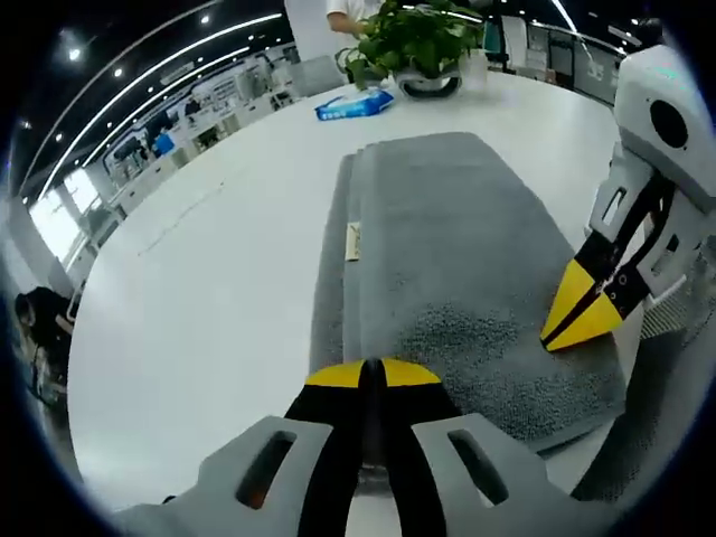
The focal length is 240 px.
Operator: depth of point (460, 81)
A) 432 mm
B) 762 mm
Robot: A) 432 mm
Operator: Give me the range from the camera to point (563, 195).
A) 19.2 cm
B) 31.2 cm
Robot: A) 19.2 cm
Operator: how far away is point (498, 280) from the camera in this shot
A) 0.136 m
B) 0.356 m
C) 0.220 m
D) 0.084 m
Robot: A) 0.136 m
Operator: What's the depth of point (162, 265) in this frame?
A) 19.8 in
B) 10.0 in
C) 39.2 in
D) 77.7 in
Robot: B) 10.0 in
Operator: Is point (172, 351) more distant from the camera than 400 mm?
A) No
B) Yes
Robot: A) No
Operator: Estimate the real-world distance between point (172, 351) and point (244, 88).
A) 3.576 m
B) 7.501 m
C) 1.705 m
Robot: A) 3.576 m
